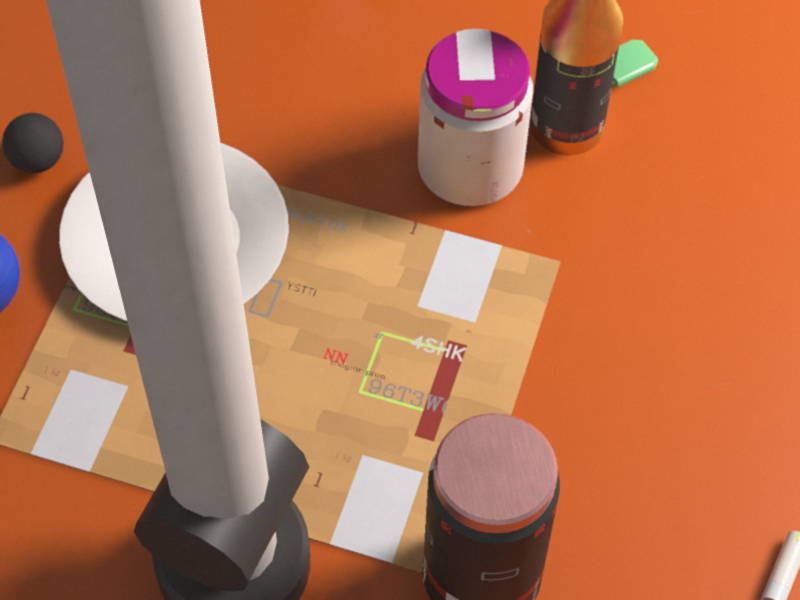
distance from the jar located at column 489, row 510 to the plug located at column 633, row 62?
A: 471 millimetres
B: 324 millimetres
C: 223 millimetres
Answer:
A
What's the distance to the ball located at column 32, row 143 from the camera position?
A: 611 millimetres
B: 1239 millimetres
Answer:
B
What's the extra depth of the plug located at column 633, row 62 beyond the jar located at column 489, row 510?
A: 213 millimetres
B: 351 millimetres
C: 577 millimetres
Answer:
B
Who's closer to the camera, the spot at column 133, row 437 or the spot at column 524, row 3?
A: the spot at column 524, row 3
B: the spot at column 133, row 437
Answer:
B
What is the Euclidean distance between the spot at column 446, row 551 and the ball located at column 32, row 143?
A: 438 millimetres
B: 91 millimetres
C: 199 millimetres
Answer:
A
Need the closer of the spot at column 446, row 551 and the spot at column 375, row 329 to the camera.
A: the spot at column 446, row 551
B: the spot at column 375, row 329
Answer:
A
